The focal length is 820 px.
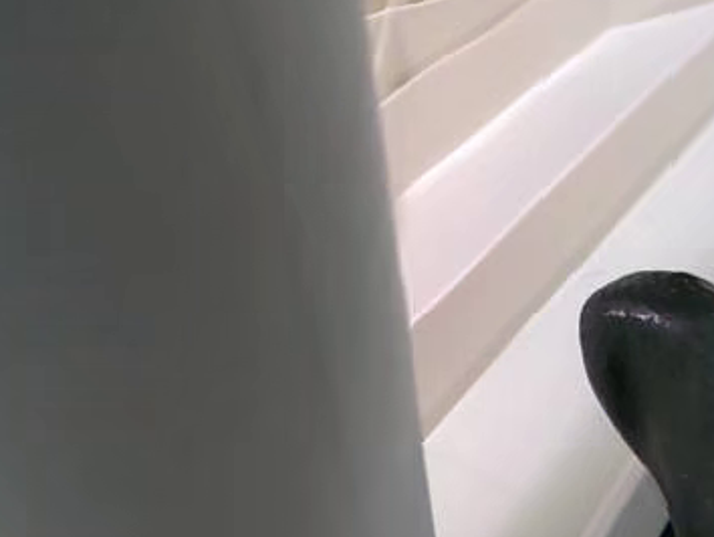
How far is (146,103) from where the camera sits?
0.055 m

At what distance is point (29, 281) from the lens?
0.050m

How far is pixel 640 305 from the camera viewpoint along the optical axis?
3.58 inches

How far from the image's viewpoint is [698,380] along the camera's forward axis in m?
0.074

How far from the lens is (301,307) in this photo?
0.069m

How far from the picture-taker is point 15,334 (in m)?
0.049

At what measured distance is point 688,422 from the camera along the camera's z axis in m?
0.074

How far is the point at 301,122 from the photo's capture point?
0.216ft

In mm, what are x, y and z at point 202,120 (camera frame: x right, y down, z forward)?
(-11, -10, 56)

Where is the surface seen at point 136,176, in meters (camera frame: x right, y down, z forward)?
(-0.015, -0.006, 0.055)

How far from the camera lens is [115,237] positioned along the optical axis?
0.054 meters

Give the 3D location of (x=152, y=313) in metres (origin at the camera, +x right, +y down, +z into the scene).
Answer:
(-0.014, 0.003, 0.054)
